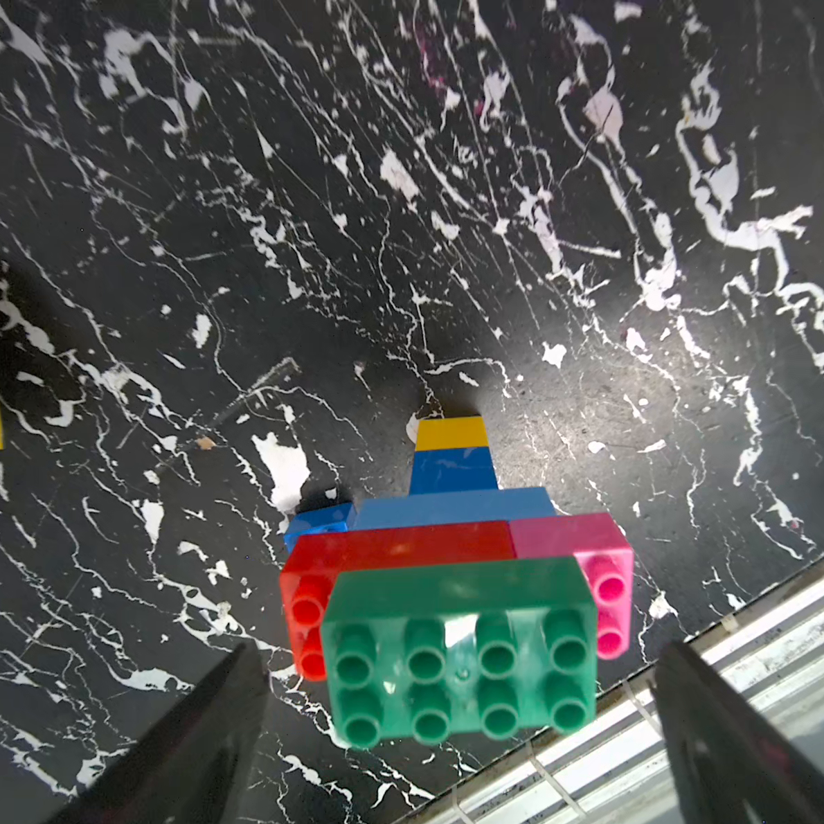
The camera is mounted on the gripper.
[request] If a push sent the small blue brick at pixel x=458, y=469 sliding away from the red block at pixel x=324, y=555, which direction would it head from the camera's viewpoint, left or right?
[reply] right
[request] Turned a quarter turn clockwise, would the red block at pixel x=324, y=555 sit above the green lego brick at pixel x=458, y=647 in the picture?
[reply] yes
